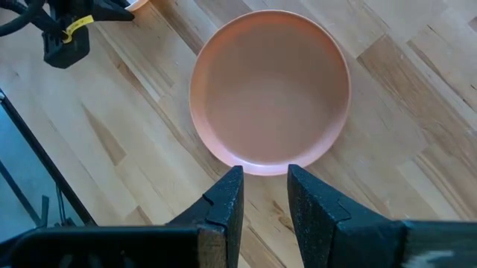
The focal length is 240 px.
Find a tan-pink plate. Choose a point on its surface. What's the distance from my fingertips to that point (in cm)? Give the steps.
Where the fingertips would meet: pixel (266, 175), depth ≈ 10.9 cm
Tan-pink plate: pixel (270, 88), depth ≈ 29.1 cm
Ahead = object depth − fingertip depth = 29.1 − 10.9 = 18.2 cm
Right of the fingertips ≈ 2.3 cm
Down from the fingertips ≈ -7.4 cm
Straight-line distance = √(ahead² + right² + down²) = √(18.2² + 2.3² + (-7.4)²) = 19.8 cm
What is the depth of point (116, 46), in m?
0.351
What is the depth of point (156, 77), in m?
0.337
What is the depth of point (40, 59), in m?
0.398
